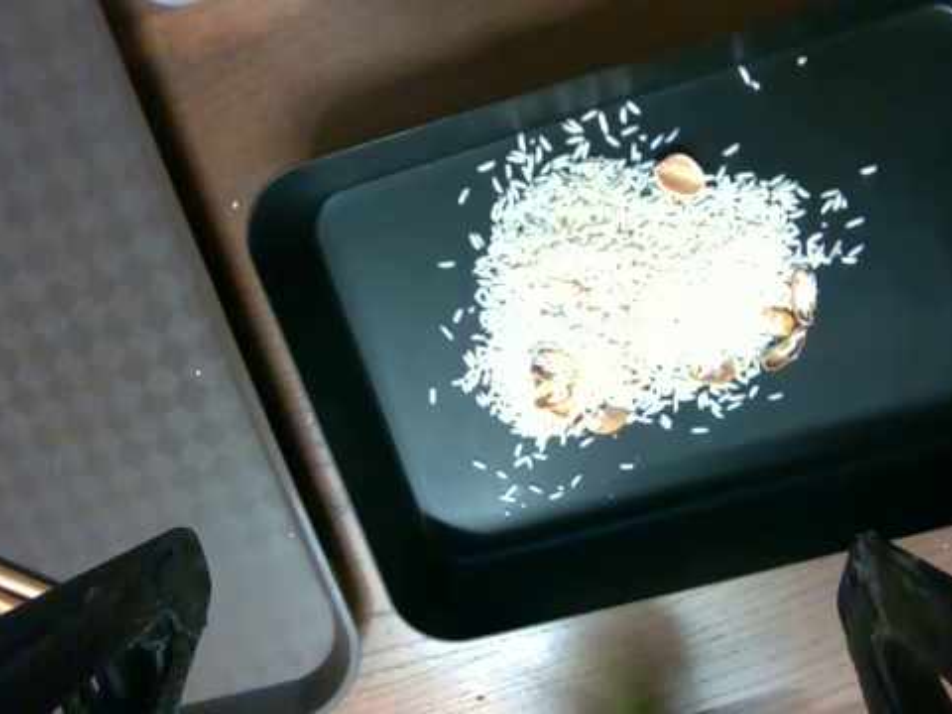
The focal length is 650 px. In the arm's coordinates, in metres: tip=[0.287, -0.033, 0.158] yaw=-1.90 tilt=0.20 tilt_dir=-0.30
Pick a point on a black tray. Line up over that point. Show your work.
Black tray: pixel (947, 423)
Where the gripper would land: (521, 347)
Gap right in the image ≈ 0.174 m
Gap up in the image ≈ -0.031 m
Image right, in the arm's axes = (cos(yaw), sin(yaw)) = (cos(-1.90), sin(-1.90)) = (-0.323, -0.946)
Image up, in the arm's axes = (-sin(yaw), cos(yaw)) = (0.946, -0.323)
Move = gap right * image right + gap up * image up = 0.174 * (-0.323, -0.946) + (-0.031) * (0.946, -0.323) = (-0.086, -0.155) m
Target = tip + move = (0.287, -0.033) + (-0.086, -0.155) = (0.201, -0.188) m
Distance to move = sqrt((-0.086)^2 + (-0.155)^2) = 0.177 m
Lined up before moving (within 0.02 m)? 0.177 >= 0.02, so no
